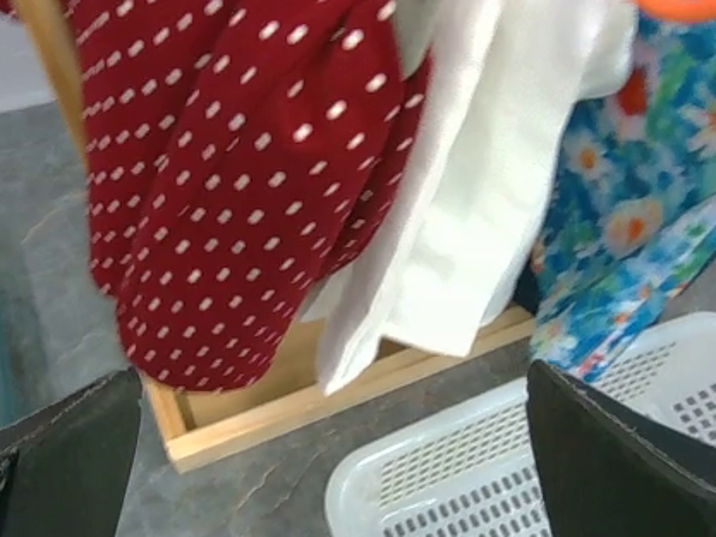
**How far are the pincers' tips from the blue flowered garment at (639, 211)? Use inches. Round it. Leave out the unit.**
9

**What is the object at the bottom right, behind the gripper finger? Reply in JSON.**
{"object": "basket"}

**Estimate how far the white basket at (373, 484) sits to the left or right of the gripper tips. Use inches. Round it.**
right by 1

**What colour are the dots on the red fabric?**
The dots are white.

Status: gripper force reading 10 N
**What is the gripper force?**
The gripper force is 10 N.

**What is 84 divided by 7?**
84 divided by 7 is 12.

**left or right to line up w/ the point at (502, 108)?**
right

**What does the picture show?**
Several pieces of fabric hang over a light wooden frame, with a plastic basket on the grey floor and two dark gripper fingers at the lower edges.

